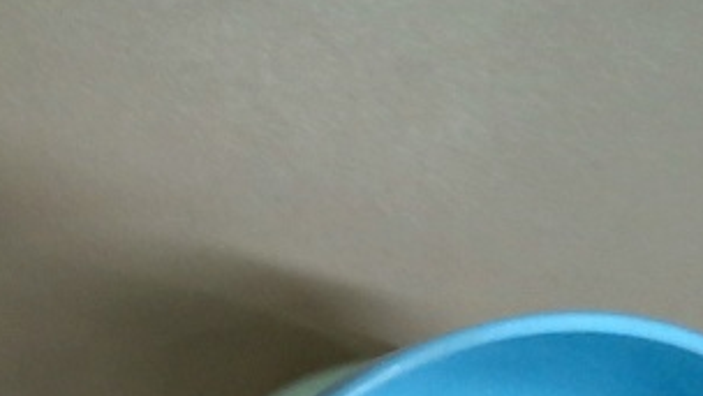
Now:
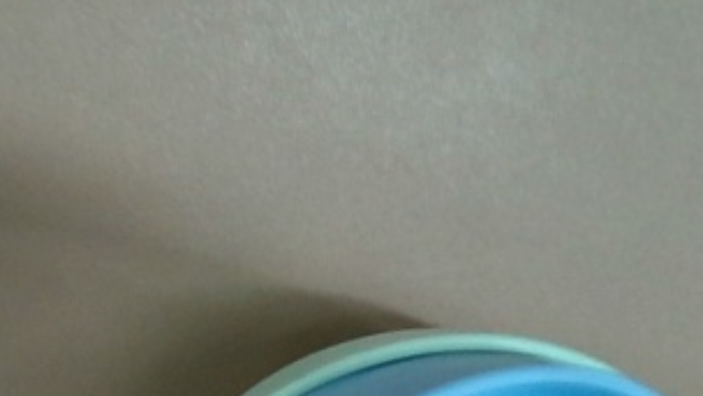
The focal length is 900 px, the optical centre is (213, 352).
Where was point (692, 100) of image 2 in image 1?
[620, 136]
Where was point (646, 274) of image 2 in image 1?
[586, 290]
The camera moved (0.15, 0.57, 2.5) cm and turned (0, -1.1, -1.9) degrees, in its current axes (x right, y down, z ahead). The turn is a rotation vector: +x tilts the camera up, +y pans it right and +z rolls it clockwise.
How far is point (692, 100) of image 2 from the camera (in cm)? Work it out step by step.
Match in image 1: (620, 136)
Lens distortion: small
Without the rotation = (620, 136) rotated by (0, 1.1, 1.9) degrees = (648, 148)
Disparity in y = 148 - 100 = 48 px
Pixels from centre = 148 - 352 = -204 px
Depth = (focal length · move down - pixels from centre · move ahead) / disparity = (900 · 0.57 - (-204) · 2.5) / 48 = (513 - (-510)) / 48 = 1023 / 48 = 21.3 cm
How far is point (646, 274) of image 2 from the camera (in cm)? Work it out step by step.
Match in image 1: (586, 290)
Lens distortion: small
Without the rotation = (586, 290) rotated by (0, 1.1, 1.9) degrees = (608, 302)
Disparity in x = 608 - 646 = -38 px
Pixels from centre = 608 - 213 = 395 px
Depth = (focal length · move right - pixels from centre · move ahead) / disparity = (900 · 0.15 - 395 · 2.5) / (-38) = (135 - 987.5) / (-38) = -852.5 / (-38) = 22.4 cm
